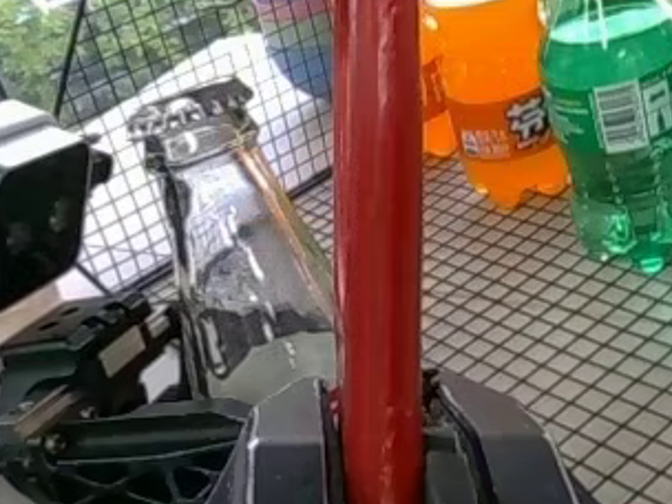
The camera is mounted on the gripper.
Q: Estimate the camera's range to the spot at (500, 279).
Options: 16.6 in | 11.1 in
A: 16.6 in
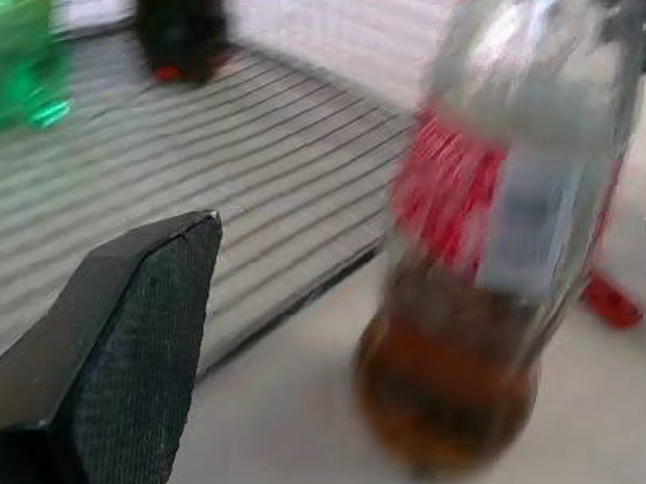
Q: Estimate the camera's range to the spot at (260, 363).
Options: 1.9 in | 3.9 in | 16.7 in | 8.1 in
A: 8.1 in
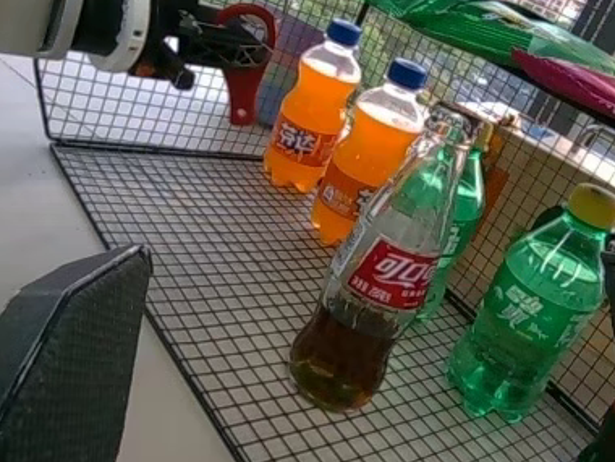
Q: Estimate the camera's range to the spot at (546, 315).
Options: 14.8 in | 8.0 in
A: 14.8 in
